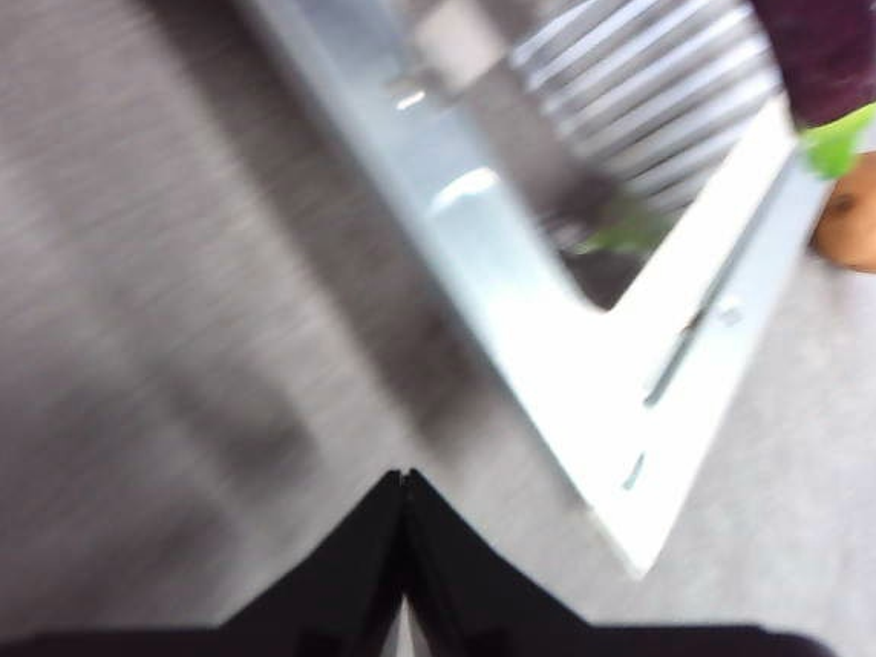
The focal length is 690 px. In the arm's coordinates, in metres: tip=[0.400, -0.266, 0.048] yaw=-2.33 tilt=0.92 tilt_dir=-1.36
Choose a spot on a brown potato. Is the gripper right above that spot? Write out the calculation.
Brown potato: pixel (847, 230)
Spot straight below the gripper: (315, 536)
Error right in the image ≈ 0.294 m
Error up in the image ≈ 0.166 m
Image right, in the arm's axes = (cos(yaw), sin(yaw)) = (cos(-2.33), sin(-2.33)) = (-0.688, -0.725)
Image up, in the arm's axes = (-sin(yaw), cos(yaw)) = (0.725, -0.688)
Move = error right × image right + error up × image up = 0.294 × (-0.688, -0.725) + 0.166 × (0.725, -0.688) = (-0.082, -0.327) m
Target = tip + move = (0.400, -0.266) + (-0.082, -0.327) = (0.318, -0.593) m
Length of the move = √((-0.082)² + (-0.327)²) = 0.337 m
Lined up (within 0.02 m)? 0.337 ≥ 0.02, so no
